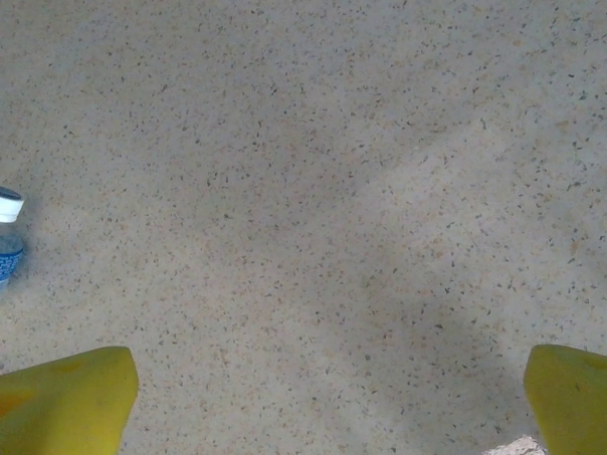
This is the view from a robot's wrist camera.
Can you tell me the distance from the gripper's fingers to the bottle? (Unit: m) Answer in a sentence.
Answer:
The gap from the gripper tips to the bottle is around 0.347 metres.
